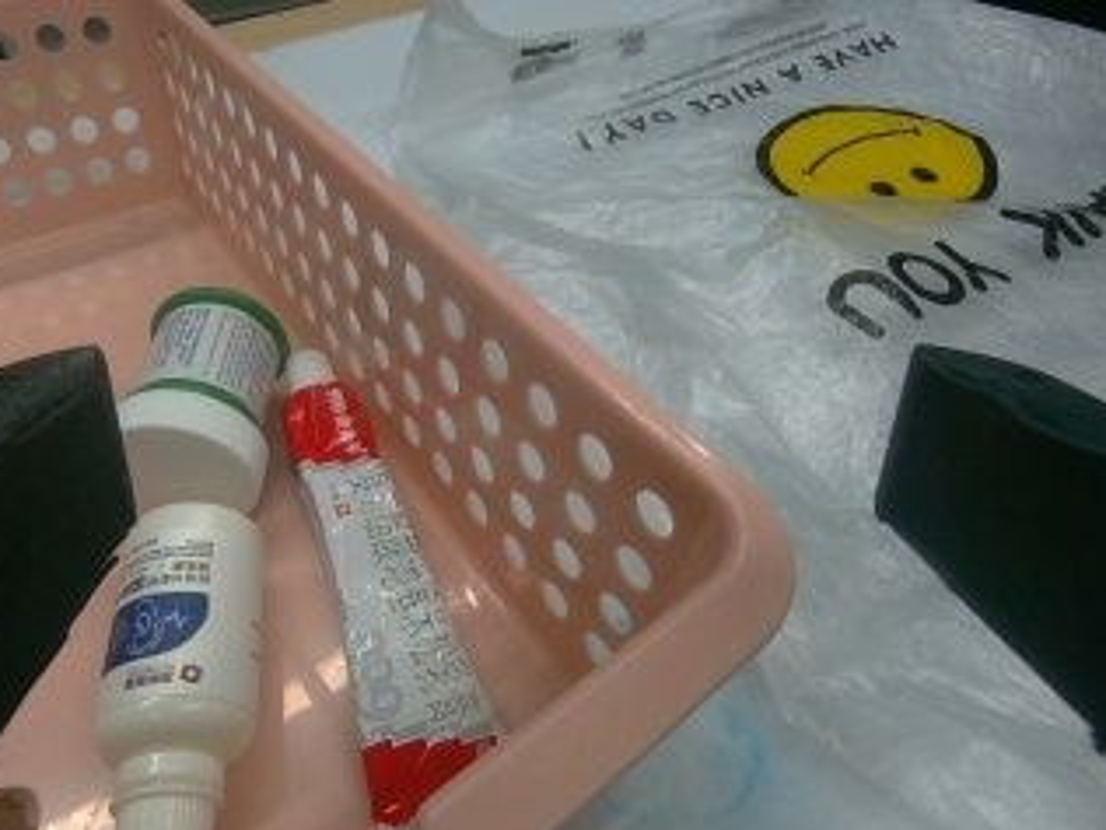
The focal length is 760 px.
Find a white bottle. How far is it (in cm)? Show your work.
Position in the image: (180, 684)
Opposite edges: (105, 669), (255, 676)
Apparent size = √((255 − 105)² + (676 − 669)²) = 150 px
Physical size ≈ 2.9 cm
Depth = focal length × physical size / apparent size = 760 × 2.9 / 150 = 14.7 cm
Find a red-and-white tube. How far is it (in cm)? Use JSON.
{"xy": [425, 726], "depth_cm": 16.0}
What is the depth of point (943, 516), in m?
0.075
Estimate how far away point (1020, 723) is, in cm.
17.4
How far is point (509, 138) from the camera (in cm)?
34.7
